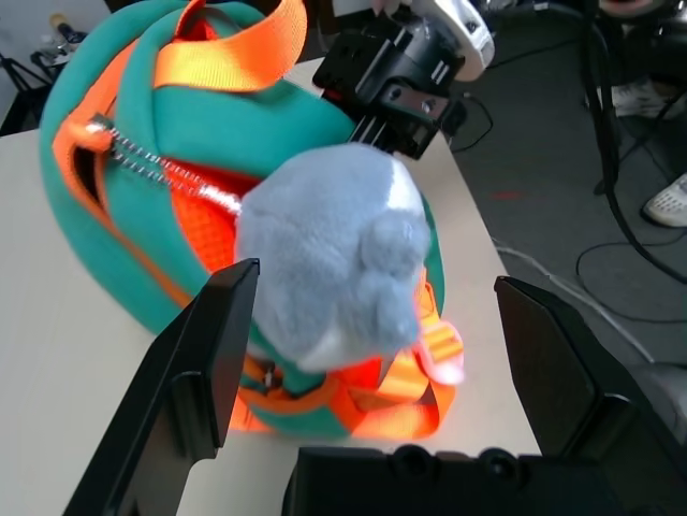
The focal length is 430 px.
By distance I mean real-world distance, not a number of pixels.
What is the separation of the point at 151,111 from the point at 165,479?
0.123 m

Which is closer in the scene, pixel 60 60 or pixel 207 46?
pixel 207 46

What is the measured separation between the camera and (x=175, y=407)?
0.076 metres

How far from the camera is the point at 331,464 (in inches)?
2.42

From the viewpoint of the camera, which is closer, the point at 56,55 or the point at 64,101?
the point at 64,101

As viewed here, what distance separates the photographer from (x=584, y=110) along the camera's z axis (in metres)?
1.368

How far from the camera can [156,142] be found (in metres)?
0.144

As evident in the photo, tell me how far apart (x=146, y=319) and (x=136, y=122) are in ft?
0.281

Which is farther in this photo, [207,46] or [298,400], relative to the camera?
[298,400]

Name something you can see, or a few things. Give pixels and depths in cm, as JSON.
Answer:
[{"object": "plush shark", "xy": [327, 253], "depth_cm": 12.2}]

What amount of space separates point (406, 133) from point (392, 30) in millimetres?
43

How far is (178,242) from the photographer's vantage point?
0.487ft

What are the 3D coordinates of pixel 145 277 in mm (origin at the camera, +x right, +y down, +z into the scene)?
(-80, 7, 170)

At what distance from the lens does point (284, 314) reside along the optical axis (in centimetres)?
13.5

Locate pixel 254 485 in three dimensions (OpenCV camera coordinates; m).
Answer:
(-0.064, 0.164, 0.307)

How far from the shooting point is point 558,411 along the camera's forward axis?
0.290ft

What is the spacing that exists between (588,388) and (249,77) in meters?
0.139

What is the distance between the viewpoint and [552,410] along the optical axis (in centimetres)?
9.1
